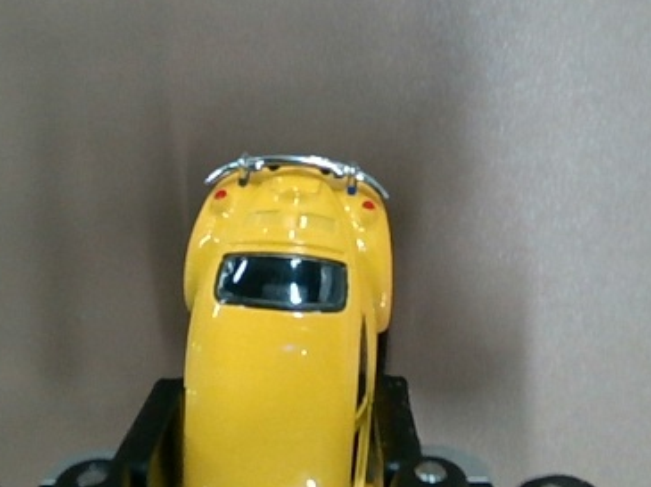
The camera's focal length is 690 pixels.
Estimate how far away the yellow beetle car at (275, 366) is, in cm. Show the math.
Real span ≈ 3.7 cm
Endpoints: (185, 362), (374, 371)
Span in pixels = √((374 - 185)² + (371 - 362)²) = 189 px
Distance = focal length · real span / span in pixels = 690 · 3.7 / 189 = 13.5 cm
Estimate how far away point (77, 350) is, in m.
0.172
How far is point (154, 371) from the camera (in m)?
0.170
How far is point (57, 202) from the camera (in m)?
0.171
